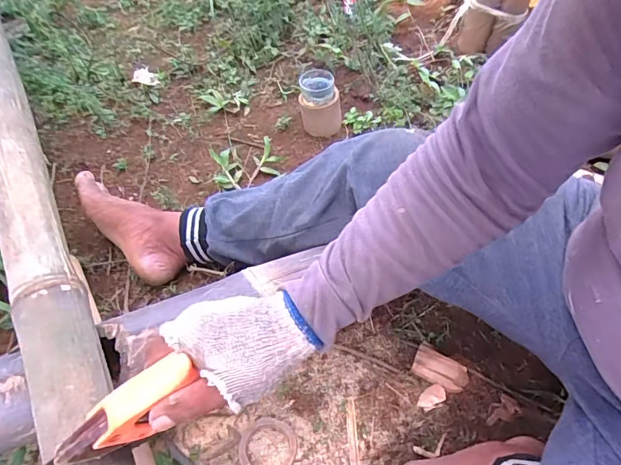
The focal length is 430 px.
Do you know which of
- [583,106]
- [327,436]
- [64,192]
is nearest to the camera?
[583,106]

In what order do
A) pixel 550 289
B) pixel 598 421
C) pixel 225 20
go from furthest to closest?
pixel 225 20, pixel 550 289, pixel 598 421

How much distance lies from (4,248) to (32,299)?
8.2 centimetres

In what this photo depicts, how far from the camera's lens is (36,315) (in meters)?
0.46

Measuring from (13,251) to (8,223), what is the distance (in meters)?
0.04

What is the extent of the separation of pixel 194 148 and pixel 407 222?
0.65 m

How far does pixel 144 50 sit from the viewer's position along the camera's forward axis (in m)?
1.05

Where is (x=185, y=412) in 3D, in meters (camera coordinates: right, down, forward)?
(-0.089, 0.130, 0.322)

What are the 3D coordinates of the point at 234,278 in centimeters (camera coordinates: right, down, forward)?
(-9.4, 5.7, 55.7)

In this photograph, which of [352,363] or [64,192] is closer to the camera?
[352,363]

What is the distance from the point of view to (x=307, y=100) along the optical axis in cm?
82.7

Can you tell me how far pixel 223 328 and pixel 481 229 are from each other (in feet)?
0.70

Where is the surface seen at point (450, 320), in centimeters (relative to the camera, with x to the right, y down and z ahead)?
(20.5, 12.8, 61.6)

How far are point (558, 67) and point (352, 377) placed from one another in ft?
1.52

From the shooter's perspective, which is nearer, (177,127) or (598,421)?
(598,421)

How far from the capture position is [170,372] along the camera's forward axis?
32.6 cm

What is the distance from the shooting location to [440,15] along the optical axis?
1.02 metres

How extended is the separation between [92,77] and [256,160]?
0.45 meters

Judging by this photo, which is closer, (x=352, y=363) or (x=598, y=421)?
(x=598, y=421)

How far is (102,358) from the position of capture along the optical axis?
0.47 metres

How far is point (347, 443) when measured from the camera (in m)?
0.54

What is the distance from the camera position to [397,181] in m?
0.35

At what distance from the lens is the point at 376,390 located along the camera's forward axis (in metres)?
0.57
